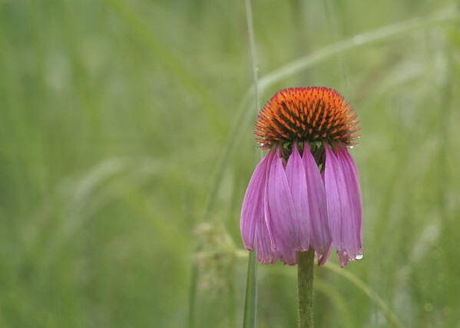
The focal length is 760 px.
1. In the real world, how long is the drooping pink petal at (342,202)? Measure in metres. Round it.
Looks like 0.04 metres.
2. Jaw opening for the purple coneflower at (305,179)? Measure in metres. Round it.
Probably around 0.04 metres.
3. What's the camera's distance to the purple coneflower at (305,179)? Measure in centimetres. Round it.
I'd say 24 centimetres.
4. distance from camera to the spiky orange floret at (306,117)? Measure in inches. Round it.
Approximately 11 inches.
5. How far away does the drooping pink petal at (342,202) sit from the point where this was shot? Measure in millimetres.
Estimated at 244 millimetres.
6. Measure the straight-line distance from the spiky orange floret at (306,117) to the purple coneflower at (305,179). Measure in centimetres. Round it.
The distance is about 3 centimetres.
